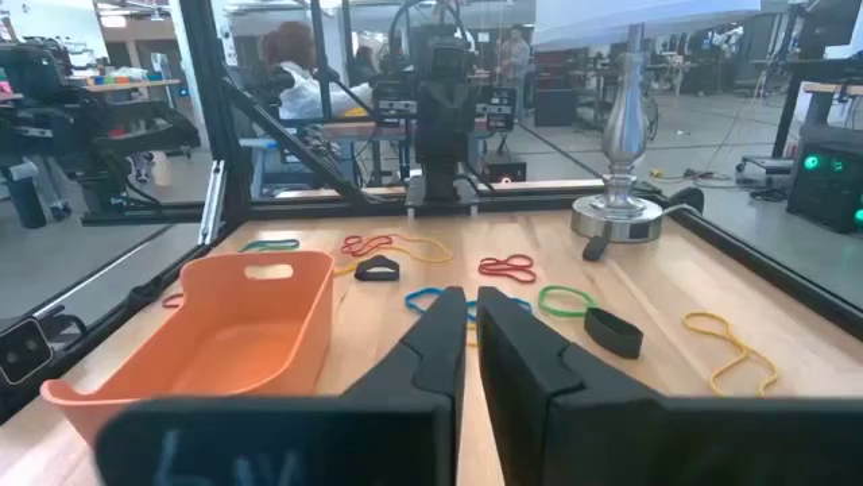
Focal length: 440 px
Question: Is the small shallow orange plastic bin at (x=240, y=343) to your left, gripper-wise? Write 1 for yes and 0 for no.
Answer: 1

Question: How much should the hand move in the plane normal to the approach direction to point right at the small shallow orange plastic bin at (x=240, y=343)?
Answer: 19.1 cm to the left, then 18.1 cm down

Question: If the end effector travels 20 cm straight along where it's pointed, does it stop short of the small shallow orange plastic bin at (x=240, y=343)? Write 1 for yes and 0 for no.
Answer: 1

